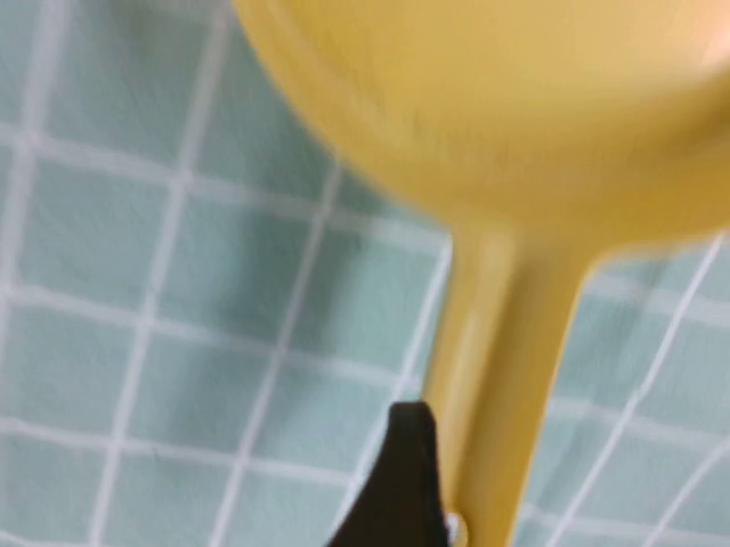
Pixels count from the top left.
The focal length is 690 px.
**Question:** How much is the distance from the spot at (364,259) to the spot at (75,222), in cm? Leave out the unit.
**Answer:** 8.5

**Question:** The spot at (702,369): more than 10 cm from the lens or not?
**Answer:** yes

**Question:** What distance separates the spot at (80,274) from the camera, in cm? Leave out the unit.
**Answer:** 20.8

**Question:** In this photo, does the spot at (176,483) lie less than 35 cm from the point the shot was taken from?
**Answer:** yes

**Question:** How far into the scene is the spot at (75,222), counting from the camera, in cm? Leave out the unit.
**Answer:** 20.1

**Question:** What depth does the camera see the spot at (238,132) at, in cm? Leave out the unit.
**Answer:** 19.4

